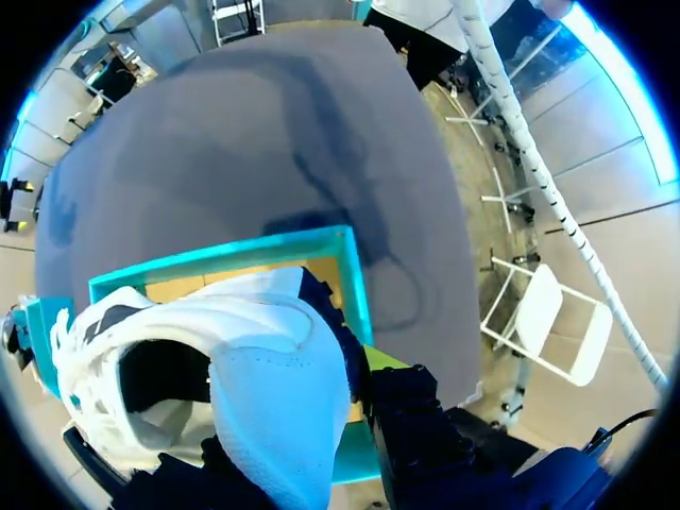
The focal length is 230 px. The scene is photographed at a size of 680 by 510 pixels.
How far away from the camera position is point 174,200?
0.32m

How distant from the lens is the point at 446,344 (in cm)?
33.4

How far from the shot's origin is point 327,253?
11.70 inches

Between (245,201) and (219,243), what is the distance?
8.0 cm

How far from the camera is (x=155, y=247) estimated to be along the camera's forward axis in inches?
12.22

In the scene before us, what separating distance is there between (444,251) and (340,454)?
352 mm

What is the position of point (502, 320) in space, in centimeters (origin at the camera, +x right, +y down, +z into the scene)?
(107.9, 39.5, 115.8)

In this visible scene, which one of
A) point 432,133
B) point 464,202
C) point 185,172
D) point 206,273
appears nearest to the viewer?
point 206,273

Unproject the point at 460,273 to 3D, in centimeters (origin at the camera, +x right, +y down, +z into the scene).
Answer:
(20.9, 2.2, 34.4)

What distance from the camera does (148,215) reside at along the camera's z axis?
31.2 cm

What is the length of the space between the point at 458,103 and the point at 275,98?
163.1cm

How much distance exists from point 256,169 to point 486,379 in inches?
66.03

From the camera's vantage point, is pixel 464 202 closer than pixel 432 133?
No

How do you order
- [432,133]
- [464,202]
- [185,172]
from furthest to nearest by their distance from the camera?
1. [464,202]
2. [432,133]
3. [185,172]

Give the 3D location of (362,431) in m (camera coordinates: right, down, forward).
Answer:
(0.038, 0.266, 0.274)

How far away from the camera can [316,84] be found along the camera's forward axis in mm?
352

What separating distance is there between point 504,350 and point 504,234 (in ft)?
2.60

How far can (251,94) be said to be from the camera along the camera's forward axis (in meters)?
0.34

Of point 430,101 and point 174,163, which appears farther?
point 430,101

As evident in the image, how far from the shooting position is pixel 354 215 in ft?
1.11

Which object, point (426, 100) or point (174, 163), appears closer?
point (174, 163)

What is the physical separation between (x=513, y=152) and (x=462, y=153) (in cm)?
56.9

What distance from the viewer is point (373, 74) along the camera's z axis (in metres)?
0.36
